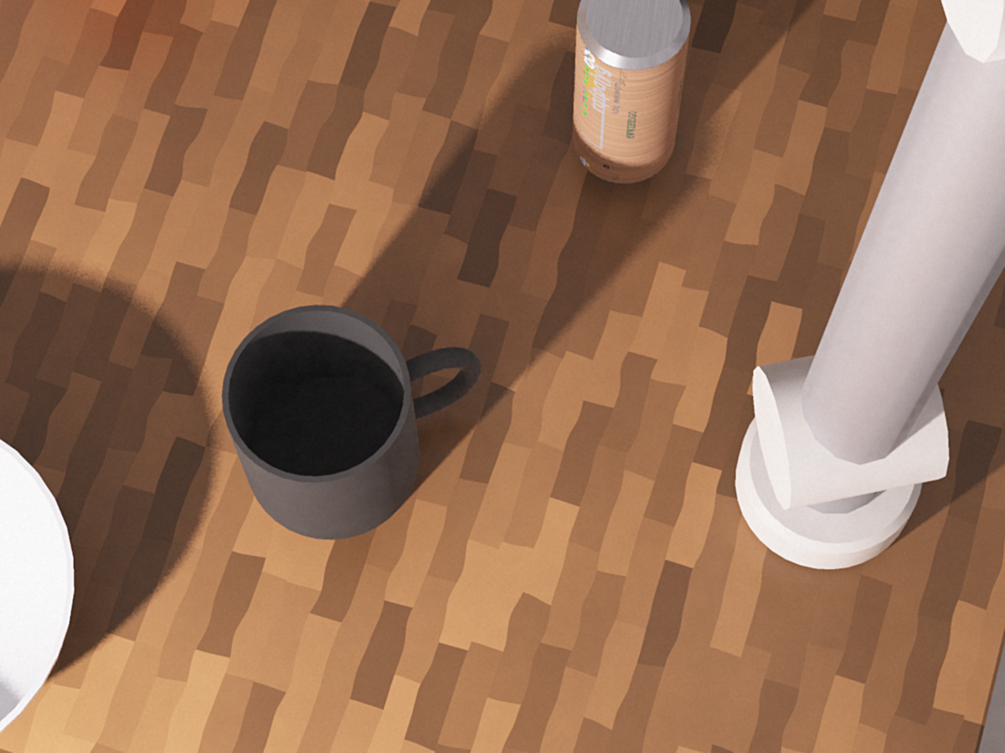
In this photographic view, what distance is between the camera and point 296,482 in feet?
3.448

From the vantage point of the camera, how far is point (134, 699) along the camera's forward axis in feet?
3.646

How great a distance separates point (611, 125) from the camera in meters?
1.136

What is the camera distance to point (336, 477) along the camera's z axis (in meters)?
1.050

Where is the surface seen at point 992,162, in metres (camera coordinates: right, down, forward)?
(0.149, -0.065, 0.707)

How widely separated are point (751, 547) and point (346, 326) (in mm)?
226

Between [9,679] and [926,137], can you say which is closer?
[926,137]

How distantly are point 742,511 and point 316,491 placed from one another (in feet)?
0.705

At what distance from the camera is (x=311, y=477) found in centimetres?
105.0

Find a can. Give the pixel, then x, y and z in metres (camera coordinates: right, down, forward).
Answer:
(628, 85), at (0.059, -0.137, 1.093)

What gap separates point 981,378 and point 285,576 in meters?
0.359

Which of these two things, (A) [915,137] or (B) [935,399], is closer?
(A) [915,137]

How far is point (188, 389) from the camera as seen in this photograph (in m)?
1.165

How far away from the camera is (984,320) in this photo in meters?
1.172

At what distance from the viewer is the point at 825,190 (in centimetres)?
119.8

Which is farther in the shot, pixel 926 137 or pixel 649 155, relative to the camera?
pixel 649 155

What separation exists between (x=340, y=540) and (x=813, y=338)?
0.846ft

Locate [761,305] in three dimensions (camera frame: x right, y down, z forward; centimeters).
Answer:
(13.1, -3.6, 117.7)
